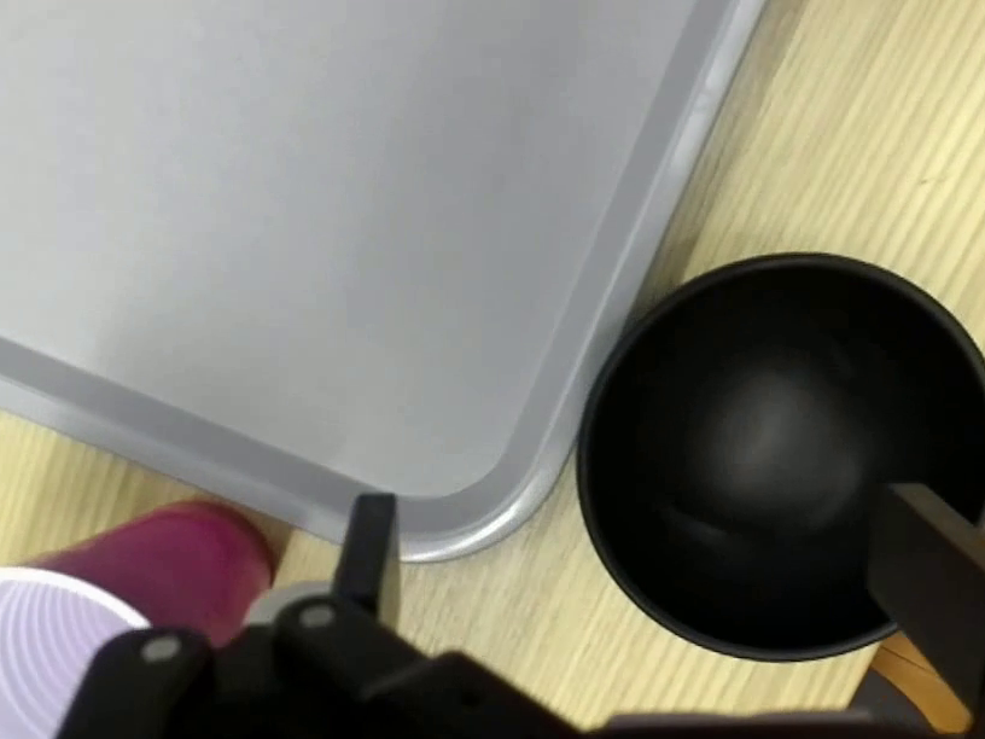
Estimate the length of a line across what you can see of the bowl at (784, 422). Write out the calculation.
Real size ≈ 12.1 cm
Edge pixels: (642, 609), (930, 296)
Size in the image = √((930 - 642)² + (609 - 296)²) = 425 px
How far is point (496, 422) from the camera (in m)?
0.319
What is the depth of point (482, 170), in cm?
30.1
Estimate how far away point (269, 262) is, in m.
0.312
